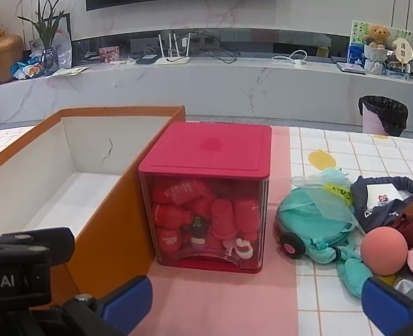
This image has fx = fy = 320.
<question>Please verify whether the lens is less than 13 cm from the pink ball near 384,250.</question>
<answer>No</answer>
<question>Please verify whether the lens is less than 90 cm from pixel 51,157.</question>
<answer>Yes</answer>
<question>Please verify whether the lens is less than 20 cm from pixel 208,129.</question>
<answer>No</answer>
<question>Please verify whether the lens is less than 69 cm from pixel 344,259.</question>
<answer>Yes</answer>
<question>Please verify whether the lens is less than 53 cm from pixel 168,311.</question>
<answer>Yes</answer>
<question>Please verify whether the lens is less than 400 cm from pixel 346,18.</question>
<answer>Yes</answer>
